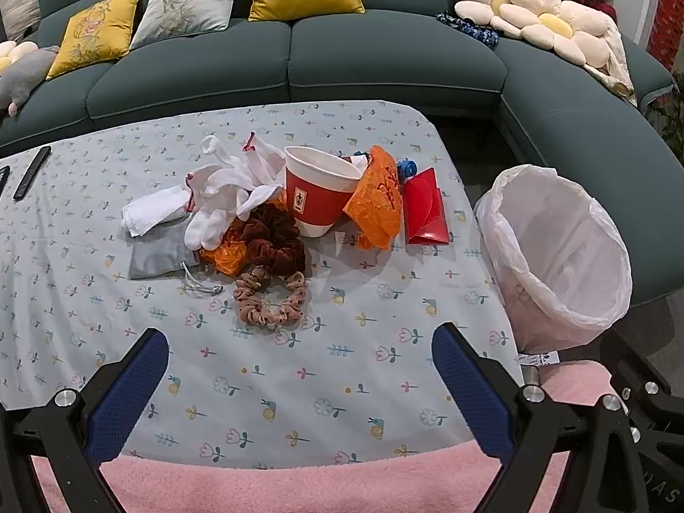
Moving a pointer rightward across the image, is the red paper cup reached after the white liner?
no
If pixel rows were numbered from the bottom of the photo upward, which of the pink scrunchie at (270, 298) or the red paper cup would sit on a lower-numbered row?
the pink scrunchie
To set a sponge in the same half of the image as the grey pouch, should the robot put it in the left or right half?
left
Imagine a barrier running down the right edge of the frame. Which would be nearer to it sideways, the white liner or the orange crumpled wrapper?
the white liner
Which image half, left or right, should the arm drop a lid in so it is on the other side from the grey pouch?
right
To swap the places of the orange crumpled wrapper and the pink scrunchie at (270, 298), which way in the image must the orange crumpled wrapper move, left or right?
left
